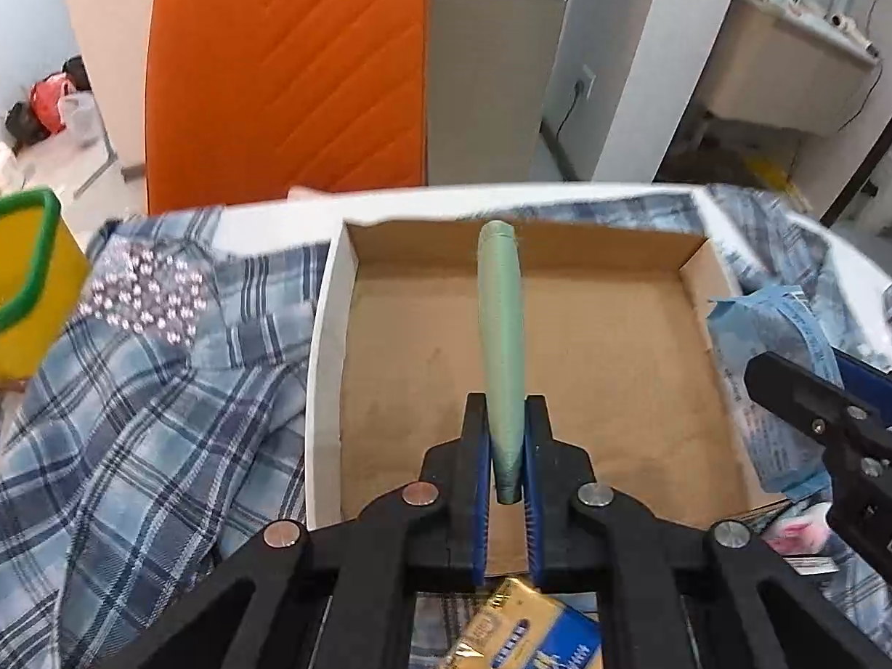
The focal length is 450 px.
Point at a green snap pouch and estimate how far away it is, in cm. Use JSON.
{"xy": [500, 338], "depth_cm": 10.5}
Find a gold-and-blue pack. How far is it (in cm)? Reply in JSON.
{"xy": [538, 665], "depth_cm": 13.1}
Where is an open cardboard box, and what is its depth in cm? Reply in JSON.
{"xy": [654, 389], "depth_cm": 25.3}
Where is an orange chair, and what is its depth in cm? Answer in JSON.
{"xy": [291, 62], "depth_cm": 39.4}
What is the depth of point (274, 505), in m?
0.187
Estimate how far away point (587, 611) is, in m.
0.171
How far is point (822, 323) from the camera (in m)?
0.282
